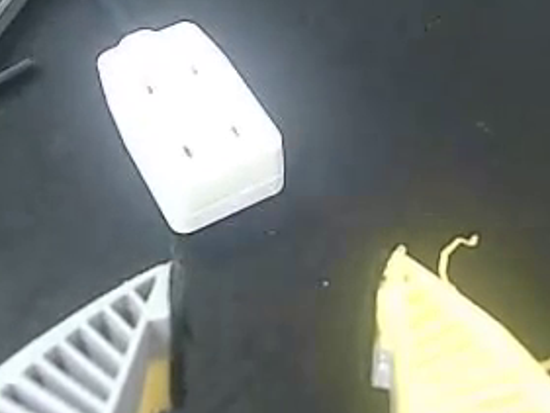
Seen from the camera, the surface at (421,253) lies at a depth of 0.212 meters.
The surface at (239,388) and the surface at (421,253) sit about 0.053 meters from each other.
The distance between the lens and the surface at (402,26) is 0.249 meters.
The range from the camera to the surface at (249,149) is 0.199 meters.
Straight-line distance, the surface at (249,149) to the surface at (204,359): 0.047 meters.
